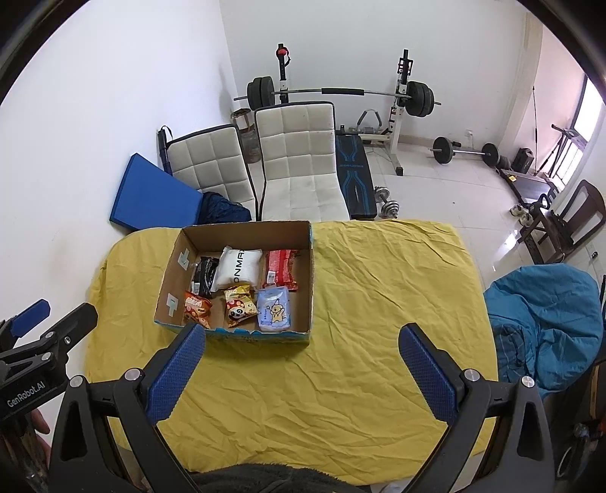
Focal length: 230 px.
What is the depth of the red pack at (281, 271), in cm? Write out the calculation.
Actual size ~ 9.1 cm
Opposite edges: (280, 286), (284, 249)
Apparent size = sqrt((284 - 280)**2 + (286 - 249)**2) = 37 px
Depth = focal length * actual size / apparent size = 230 * 9.1 / 37 = 56.6 cm
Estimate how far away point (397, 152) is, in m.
2.04
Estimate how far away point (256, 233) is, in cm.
54.9
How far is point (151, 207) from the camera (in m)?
0.76
